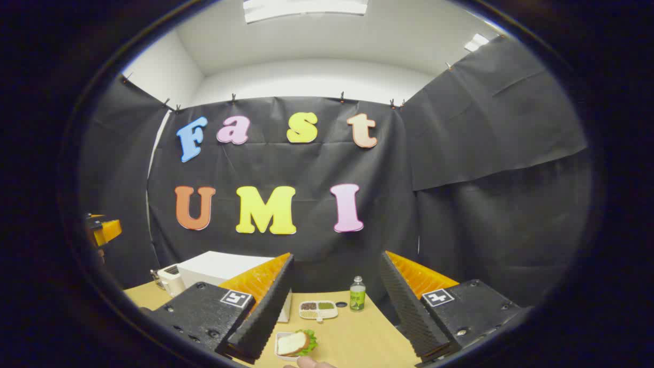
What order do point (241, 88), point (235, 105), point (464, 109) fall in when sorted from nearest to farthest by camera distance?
1. point (464, 109)
2. point (235, 105)
3. point (241, 88)

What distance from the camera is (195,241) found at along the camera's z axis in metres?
0.746

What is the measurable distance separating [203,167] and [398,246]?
1304mm

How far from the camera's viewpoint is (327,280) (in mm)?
839

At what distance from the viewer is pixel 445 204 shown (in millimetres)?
688

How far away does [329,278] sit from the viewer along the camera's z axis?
0.844 metres

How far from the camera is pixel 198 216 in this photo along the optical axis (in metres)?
0.793

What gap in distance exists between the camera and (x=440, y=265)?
63.8 cm

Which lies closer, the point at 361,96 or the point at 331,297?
the point at 331,297

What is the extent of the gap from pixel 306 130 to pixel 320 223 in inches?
25.78

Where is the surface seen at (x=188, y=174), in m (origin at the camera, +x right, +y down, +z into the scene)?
(-0.874, -0.071, 0.809)

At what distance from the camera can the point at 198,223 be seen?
783 mm

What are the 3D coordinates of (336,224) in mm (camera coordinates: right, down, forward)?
(53, 255, 920)

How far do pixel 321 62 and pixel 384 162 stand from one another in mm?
1778

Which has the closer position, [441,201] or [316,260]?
[441,201]

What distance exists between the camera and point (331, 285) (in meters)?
0.833

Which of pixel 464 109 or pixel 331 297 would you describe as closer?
pixel 464 109

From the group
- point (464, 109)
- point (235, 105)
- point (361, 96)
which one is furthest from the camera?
point (361, 96)

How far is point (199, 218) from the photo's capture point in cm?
79.2

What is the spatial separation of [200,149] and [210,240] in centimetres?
64.3

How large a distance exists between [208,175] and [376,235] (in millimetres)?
1099

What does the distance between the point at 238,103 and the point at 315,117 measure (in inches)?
23.02

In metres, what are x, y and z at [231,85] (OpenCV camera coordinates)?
(-1.075, -1.250, 1.384)
